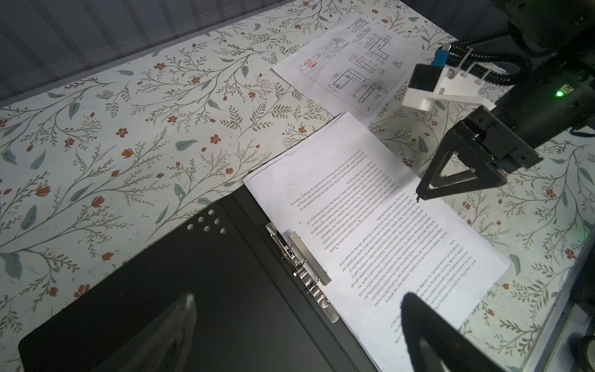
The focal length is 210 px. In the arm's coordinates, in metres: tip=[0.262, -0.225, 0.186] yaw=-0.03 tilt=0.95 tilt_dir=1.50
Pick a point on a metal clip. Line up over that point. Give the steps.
Metal clip: at (300, 273)
Going straight down, the gripper lands at: (288, 304)
Error right in the picture ≈ 0.015 m
Error up in the picture ≈ 0.032 m
Picture right, in the arm's axes = (cos(yaw), sin(yaw)) = (cos(-0.03), sin(-0.03)) = (1.000, -0.030)
Picture up, in the arm's axes = (-sin(yaw), cos(yaw)) = (0.030, 1.000)
Move = error right * picture right + error up * picture up = 0.015 * (1.000, -0.030) + 0.032 * (0.030, 1.000) = (0.016, 0.032) m
Goal = tip + move = (0.262, -0.225) + (0.016, 0.032) = (0.278, -0.193) m
Length of the move = sqrt(0.016^2 + 0.032^2) = 0.036 m
Lined up already (within 0.02 m)? 0.036 >= 0.02, so no
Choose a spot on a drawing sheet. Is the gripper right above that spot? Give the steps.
Drawing sheet: at (348, 70)
Going straight down, the gripper lands at: (288, 304)
Error right in the picture ≈ 0.116 m
Error up in the picture ≈ 0.394 m
Picture right, in the arm's axes = (cos(yaw), sin(yaw)) = (cos(-0.03), sin(-0.03)) = (1.000, -0.030)
Picture up, in the arm's axes = (-sin(yaw), cos(yaw)) = (0.030, 1.000)
Move = error right * picture right + error up * picture up = 0.116 * (1.000, -0.030) + 0.394 * (0.030, 1.000) = (0.128, 0.391) m
Goal = tip + move = (0.262, -0.225) + (0.128, 0.391) = (0.390, 0.166) m
Length of the move = sqrt(0.128^2 + 0.391^2) = 0.411 m
Lined up (within 0.02 m)? 0.411 >= 0.02, so no
